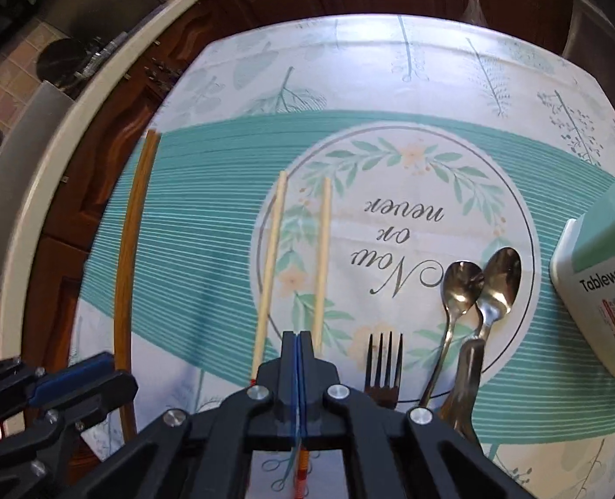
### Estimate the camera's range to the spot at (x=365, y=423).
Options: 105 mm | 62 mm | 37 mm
62 mm

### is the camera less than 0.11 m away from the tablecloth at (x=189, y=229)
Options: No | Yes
No

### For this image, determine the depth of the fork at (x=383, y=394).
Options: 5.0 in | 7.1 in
5.0 in

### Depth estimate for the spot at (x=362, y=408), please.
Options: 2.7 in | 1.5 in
2.7 in

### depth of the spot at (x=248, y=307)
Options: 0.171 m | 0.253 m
0.171 m

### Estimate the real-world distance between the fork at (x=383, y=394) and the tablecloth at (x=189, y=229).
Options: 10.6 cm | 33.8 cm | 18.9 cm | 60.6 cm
18.9 cm

